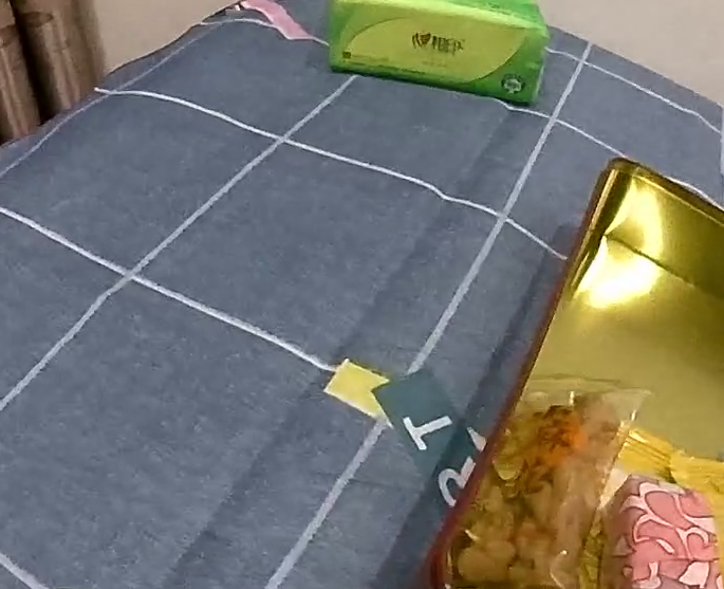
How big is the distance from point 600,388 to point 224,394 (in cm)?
15.0

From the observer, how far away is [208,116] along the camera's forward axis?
357mm

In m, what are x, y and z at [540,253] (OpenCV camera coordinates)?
(0.086, -0.022, 0.304)

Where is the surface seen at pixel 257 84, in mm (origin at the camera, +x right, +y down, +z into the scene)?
(-59, -133, 389)

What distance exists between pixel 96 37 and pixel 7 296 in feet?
2.203

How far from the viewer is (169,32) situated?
732 mm

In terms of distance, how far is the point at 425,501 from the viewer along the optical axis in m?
0.209

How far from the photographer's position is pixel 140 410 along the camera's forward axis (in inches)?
8.68

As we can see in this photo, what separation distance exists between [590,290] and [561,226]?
0.142 ft

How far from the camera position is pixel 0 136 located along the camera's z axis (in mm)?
734

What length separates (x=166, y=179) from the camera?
1.029ft

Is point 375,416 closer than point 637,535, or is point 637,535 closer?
point 637,535

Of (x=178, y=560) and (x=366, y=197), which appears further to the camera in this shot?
(x=366, y=197)

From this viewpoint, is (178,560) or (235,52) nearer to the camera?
(178,560)

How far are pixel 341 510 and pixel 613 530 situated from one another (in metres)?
0.088

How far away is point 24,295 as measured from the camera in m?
0.253

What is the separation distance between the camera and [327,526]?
198mm
